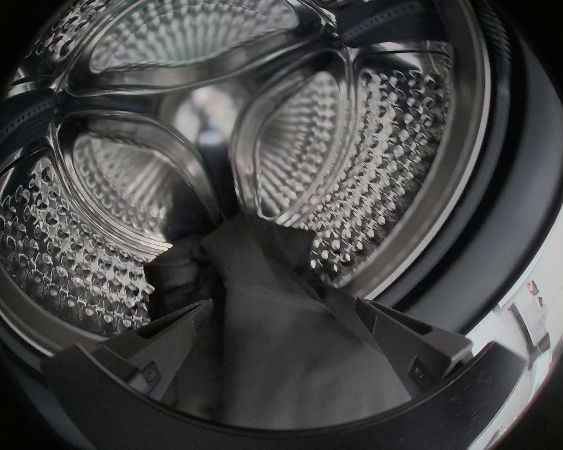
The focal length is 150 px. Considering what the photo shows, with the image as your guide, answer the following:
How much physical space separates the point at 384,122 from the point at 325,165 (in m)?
0.14

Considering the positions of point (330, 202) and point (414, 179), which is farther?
point (330, 202)

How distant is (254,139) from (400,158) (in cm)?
20.3

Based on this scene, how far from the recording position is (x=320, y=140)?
26.8 centimetres

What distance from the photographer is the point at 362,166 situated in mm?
228

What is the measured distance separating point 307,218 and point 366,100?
0.24 metres

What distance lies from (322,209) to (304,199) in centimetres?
4.4

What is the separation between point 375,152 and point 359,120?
0.216 feet

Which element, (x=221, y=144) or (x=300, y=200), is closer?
(x=221, y=144)

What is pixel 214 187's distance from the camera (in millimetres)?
198

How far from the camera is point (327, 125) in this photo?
247mm

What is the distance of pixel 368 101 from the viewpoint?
0.588ft

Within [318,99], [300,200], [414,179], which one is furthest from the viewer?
[300,200]

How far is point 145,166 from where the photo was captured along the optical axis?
0.514 ft

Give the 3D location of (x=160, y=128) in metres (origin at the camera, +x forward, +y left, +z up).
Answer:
(0.131, 0.142, 0.113)

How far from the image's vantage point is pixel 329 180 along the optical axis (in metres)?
0.29

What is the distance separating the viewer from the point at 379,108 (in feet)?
0.55

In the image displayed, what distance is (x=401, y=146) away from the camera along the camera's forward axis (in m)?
0.16

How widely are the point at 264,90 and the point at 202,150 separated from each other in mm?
107

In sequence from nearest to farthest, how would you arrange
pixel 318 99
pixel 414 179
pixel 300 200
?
1. pixel 414 179
2. pixel 318 99
3. pixel 300 200

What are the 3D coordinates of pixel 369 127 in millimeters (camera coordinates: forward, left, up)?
(199, -143, 157)

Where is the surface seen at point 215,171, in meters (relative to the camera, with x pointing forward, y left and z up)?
(0.189, 0.087, 0.071)
